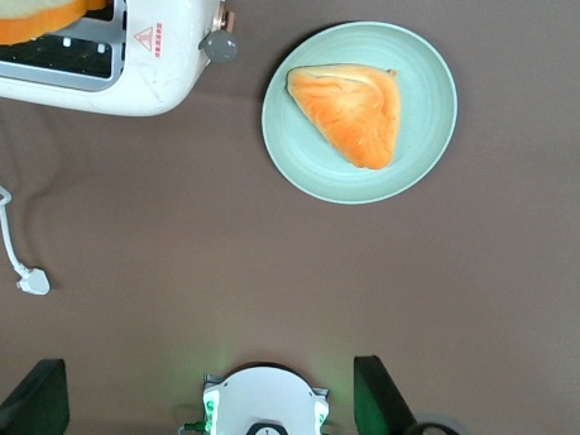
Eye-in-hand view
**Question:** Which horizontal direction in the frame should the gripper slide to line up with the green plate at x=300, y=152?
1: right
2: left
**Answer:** 1

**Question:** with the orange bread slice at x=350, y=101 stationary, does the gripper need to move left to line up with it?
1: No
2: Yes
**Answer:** 1

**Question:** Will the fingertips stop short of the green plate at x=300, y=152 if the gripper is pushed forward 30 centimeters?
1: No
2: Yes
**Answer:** 2

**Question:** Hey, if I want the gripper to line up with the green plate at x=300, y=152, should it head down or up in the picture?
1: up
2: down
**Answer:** 1

